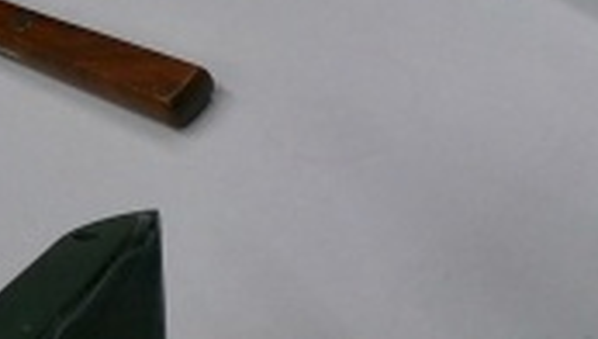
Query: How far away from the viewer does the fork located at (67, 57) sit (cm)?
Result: The depth is 20.3cm.
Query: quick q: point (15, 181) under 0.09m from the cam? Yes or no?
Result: No.
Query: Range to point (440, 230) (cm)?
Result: The depth is 15.5cm.
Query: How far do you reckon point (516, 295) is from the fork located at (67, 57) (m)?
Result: I'd say 0.131m.
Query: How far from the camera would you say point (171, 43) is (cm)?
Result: It's 21.2cm away.
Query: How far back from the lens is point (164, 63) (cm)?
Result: It's roughly 19.2cm from the lens.
